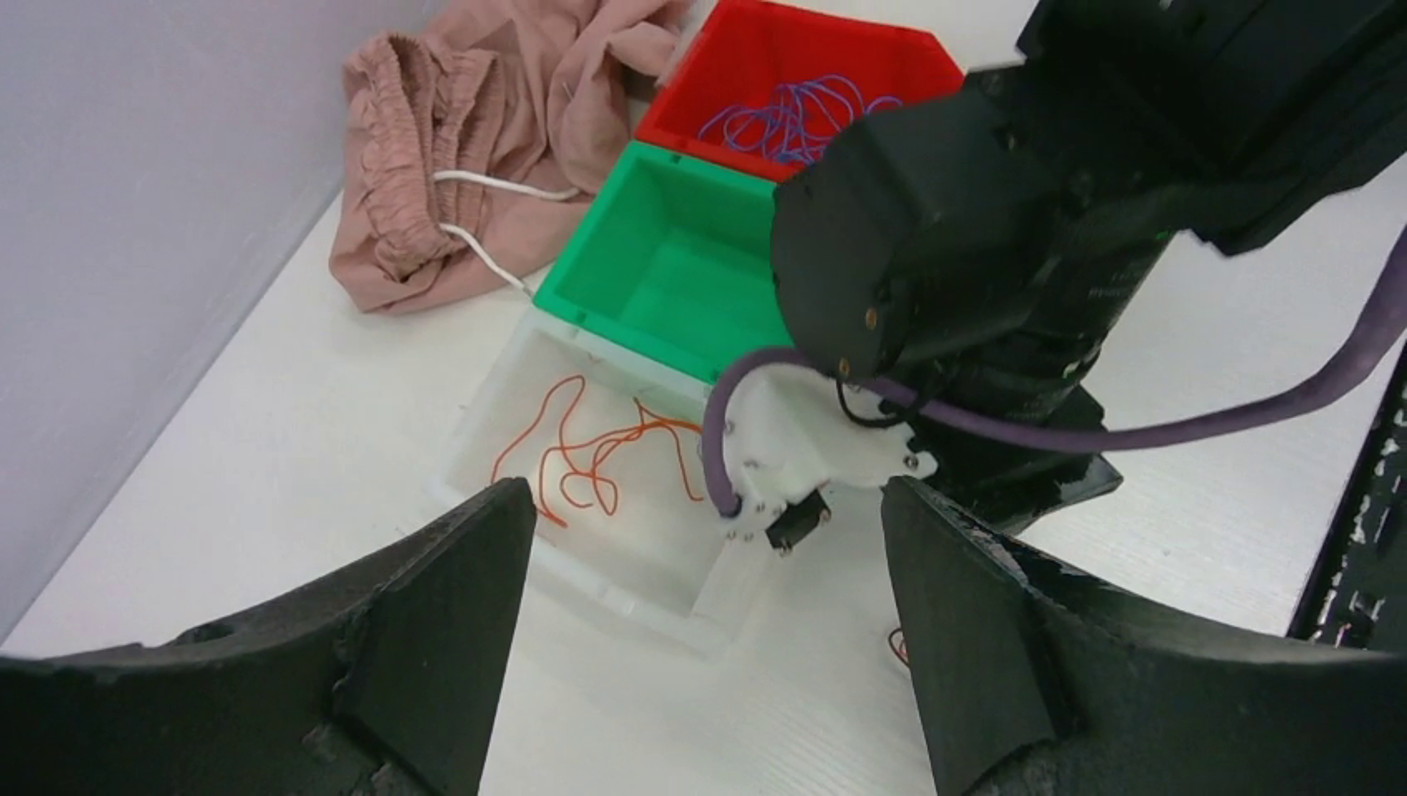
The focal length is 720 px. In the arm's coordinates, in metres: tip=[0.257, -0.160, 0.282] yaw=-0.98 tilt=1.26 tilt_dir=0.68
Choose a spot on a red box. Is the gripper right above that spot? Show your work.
Red box: at (764, 45)
Spot straight below the gripper: (842, 603)
Error right in the image ≈ -0.019 m
Error up in the image ≈ 0.345 m
Image right, in the arm's axes = (cos(yaw), sin(yaw)) = (cos(-0.98), sin(-0.98)) = (0.557, -0.830)
Image up, in the arm's axes = (-sin(yaw), cos(yaw)) = (0.830, 0.557)
Move = error right × image right + error up × image up = -0.019 × (0.557, -0.830) + 0.345 × (0.830, 0.557) = (0.276, 0.208) m
New position = tip + move = (0.257, -0.160) + (0.276, 0.208) = (0.533, 0.048) m
Length of the move = √(0.276² + 0.208²) = 0.346 m
Lined up (within 0.02 m)? 0.346 ≥ 0.02, so no
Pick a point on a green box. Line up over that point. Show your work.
Green box: at (661, 274)
Spot straight below the gripper: (842, 603)
Error right in the image ≈ -0.106 m
Error up in the image ≈ 0.218 m
Image right, in the arm's axes = (cos(yaw), sin(yaw)) = (cos(-0.98), sin(-0.98)) = (0.557, -0.830)
Image up, in the arm's axes = (-sin(yaw), cos(yaw)) = (0.830, 0.557)
Move = error right × image right + error up × image up = -0.106 × (0.557, -0.830) + 0.218 × (0.830, 0.557) = (0.122, 0.209) m
New position = tip + move = (0.257, -0.160) + (0.122, 0.209) = (0.379, 0.049) m
Length of the move = √(0.122² + 0.209²) = 0.242 m
Already lined up (within 0.02 m)? 0.242 ≥ 0.02, so no
